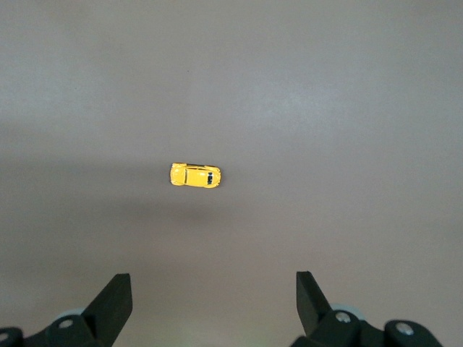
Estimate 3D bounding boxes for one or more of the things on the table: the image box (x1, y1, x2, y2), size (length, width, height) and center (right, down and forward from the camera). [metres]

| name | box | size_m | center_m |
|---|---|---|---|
| yellow toy car | [170, 163, 221, 188] | [0.101, 0.045, 0.038] | [-0.074, 0.002, 0.589] |

